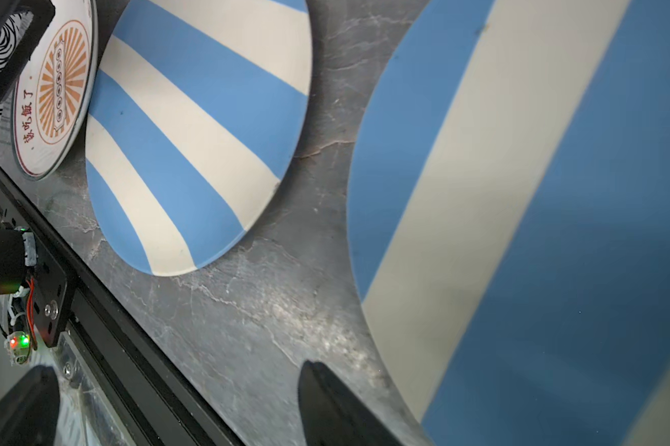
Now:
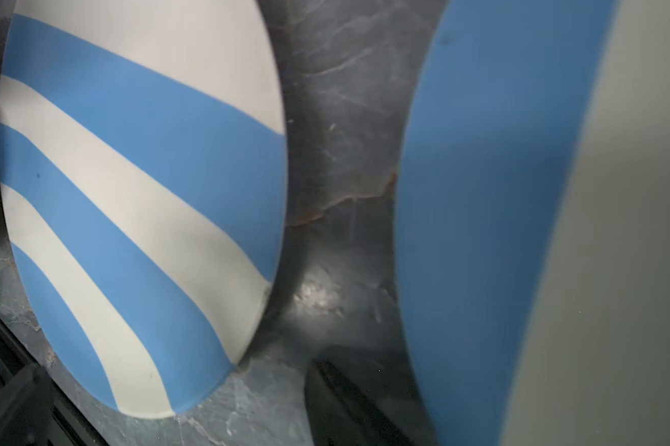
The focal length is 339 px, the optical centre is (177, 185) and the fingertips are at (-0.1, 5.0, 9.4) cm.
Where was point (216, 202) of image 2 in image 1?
[254, 138]
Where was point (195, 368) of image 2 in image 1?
[217, 240]
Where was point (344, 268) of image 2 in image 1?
[324, 183]
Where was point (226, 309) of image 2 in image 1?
[246, 202]
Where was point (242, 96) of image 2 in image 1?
[288, 75]
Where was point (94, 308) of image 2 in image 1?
[145, 207]
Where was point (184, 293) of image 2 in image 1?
[218, 195]
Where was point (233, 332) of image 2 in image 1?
[248, 213]
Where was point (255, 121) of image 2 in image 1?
[294, 89]
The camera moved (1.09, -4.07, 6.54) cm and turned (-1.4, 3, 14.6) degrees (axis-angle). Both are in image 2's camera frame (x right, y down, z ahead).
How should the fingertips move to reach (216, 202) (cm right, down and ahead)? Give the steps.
In image 1: (254, 138)
Lens distortion: small
Without the rotation = (254, 138) rotated by (1.4, -3, -14.6) degrees = (221, 115)
Parallax in y = 115 - 202 = -87 px
Pixels from centre = 115 - 185 = -70 px
Depth = (focal length · move down - pixels from centre · move ahead) / parallax = (339 · (-4.07) - (-70) · 6.54) / (-87) = (-1379.73 - (-457.8)) / (-87) = -921.93 / (-87) = 10.6 cm
Right of the camera = (x - centre x) · depth / focal length = (216 - 177) · 10.6 / 339 = 1.2 cm
Down from the camera = (y - centre y) · depth / focal length = (202 - 185) · 10.6 / 339 = 0.5 cm
Offset = (right, down, depth) - fingertips = (1.2, 0.5, 10.6) - (-0.1, 5.0, 9.4) = (1.3, -4.5, 1.2) cm
Would the fingertips close on that exact spot? no
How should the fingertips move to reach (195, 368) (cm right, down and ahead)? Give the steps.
In image 1: (217, 240)
Lens distortion: small
Without the rotation = (217, 240) rotated by (1.4, -3, -14.6) degrees = (211, 222)
Parallax in y = 222 - 368 = -146 px
Pixels from centre = 222 - 185 = 37 px
Depth = (focal length · move down - pixels from centre · move ahead) / parallax = (339 · (-4.07) - 37 · 6.54) / (-146) = (-1379.73 - 241.98) / (-146) = -1621.71 / (-146) = 11.1 cm
Right of the camera ≈ 0.6 cm
Down from the camera ≈ 5.6 cm
Offset = (right, down, depth) - fingertips = (0.6, 5.6, 11.1) - (-0.1, 5.0, 9.4) = (0.7, 0.6, 1.7) cm
Would the fingertips close on that exact spot? maybe
